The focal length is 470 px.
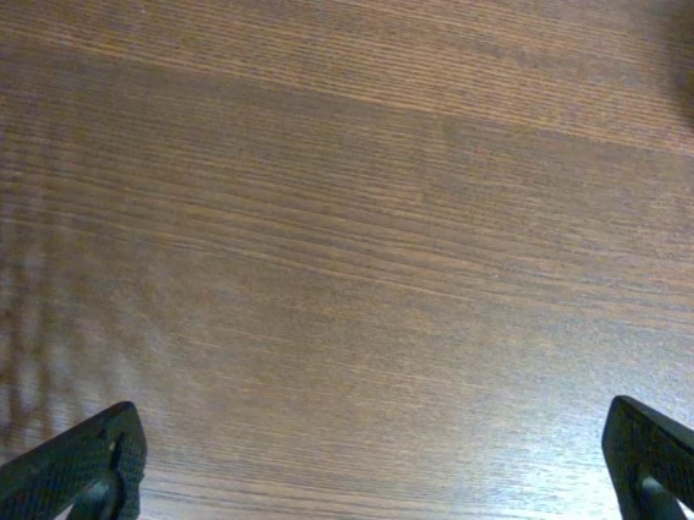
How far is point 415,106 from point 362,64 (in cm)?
4.0

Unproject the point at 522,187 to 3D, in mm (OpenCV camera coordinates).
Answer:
(105, -44, 273)

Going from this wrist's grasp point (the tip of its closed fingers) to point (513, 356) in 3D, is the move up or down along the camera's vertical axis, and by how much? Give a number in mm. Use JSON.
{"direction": "down", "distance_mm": 25}

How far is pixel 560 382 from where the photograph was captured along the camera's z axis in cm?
28.2

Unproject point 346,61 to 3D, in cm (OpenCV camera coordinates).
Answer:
(0.0, -11.6, 27.5)

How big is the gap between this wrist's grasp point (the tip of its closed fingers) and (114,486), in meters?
0.049

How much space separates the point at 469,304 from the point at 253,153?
15.8 centimetres

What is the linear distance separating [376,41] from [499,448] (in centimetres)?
26.0

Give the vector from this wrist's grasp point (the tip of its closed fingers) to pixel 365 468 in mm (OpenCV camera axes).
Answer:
(7, 99, 202)

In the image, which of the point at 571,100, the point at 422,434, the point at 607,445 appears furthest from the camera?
the point at 422,434

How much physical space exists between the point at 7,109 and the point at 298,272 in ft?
0.656

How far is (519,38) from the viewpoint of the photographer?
266 millimetres

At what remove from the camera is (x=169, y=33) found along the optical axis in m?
0.282

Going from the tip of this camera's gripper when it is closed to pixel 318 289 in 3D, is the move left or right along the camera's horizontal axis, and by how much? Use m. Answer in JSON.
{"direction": "left", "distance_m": 0.022}

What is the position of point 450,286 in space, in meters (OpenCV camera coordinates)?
(0.063, 0.016, 0.282)

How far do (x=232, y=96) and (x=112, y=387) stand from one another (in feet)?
0.645

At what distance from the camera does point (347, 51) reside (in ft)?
0.900

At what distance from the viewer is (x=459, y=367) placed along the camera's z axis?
286 mm

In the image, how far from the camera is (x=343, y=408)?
294 mm

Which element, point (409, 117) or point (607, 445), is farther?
point (409, 117)

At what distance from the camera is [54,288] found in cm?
30.1

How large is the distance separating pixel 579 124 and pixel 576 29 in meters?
0.055

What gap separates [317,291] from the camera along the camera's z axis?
289 mm

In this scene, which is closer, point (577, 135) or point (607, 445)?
point (607, 445)

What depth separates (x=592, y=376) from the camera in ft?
0.919

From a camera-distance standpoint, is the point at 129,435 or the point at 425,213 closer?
the point at 129,435

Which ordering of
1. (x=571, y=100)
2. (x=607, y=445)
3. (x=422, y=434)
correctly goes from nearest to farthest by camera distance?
(x=607, y=445)
(x=571, y=100)
(x=422, y=434)
